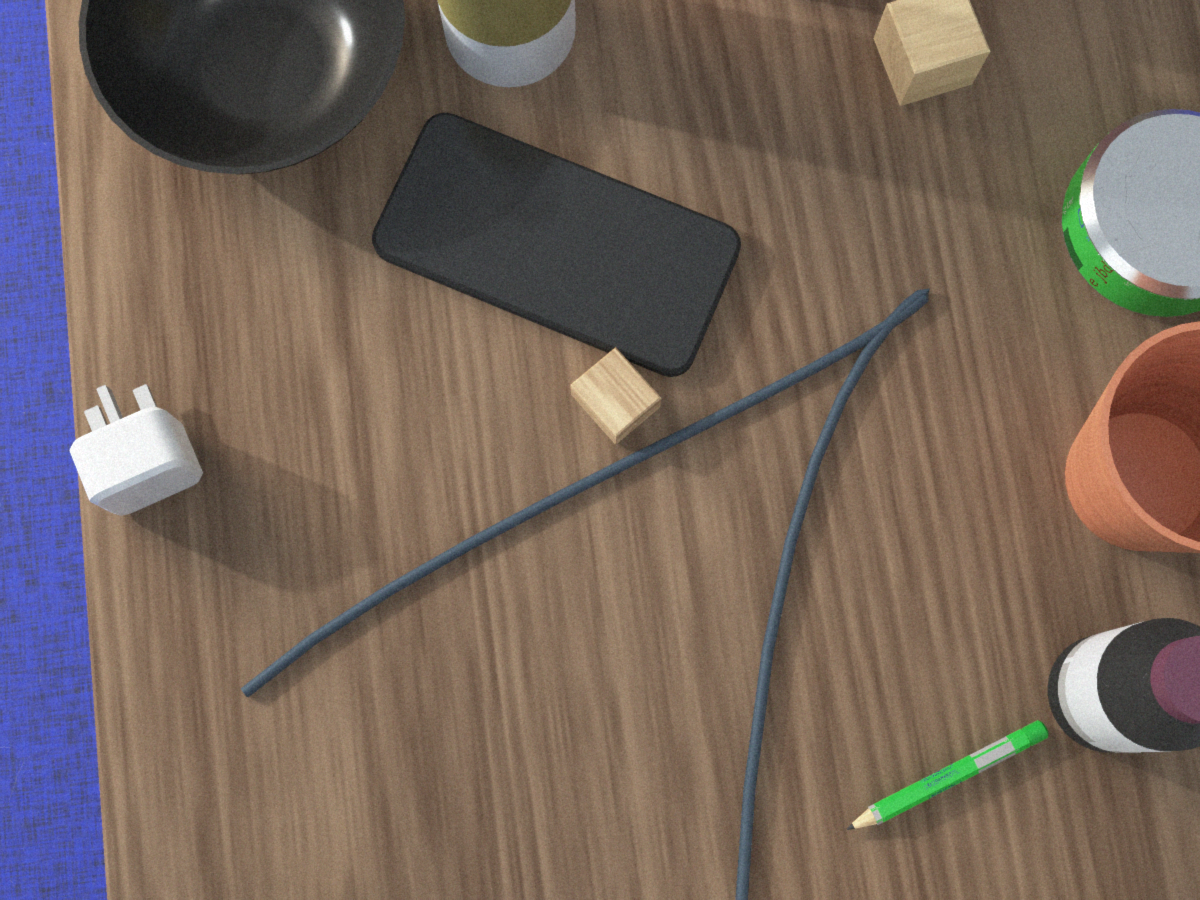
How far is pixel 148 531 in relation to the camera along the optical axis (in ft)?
2.132

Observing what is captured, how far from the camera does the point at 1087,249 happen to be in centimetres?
65.1

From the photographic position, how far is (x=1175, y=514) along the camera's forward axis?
0.648 meters

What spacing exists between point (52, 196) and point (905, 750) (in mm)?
1194

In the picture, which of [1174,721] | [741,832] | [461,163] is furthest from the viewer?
[461,163]

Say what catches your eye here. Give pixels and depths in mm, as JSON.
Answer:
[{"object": "block", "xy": [615, 395], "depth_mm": 643}, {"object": "plug", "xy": [133, 455], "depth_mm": 614}]

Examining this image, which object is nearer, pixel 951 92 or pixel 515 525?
pixel 515 525

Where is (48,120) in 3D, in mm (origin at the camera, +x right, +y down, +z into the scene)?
(-562, -336, 1555)

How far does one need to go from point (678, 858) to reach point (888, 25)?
1.208 ft

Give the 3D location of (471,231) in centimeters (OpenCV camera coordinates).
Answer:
(-5.6, -9.6, 66.9)

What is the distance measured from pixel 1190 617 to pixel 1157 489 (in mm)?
55

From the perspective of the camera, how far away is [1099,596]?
645 millimetres

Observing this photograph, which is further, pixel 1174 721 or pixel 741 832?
pixel 741 832

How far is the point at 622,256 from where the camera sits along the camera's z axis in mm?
666

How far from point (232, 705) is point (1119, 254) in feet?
1.362

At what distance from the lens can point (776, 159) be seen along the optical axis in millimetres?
684

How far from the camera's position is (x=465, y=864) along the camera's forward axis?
2.041 ft

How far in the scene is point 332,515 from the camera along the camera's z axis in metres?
0.651
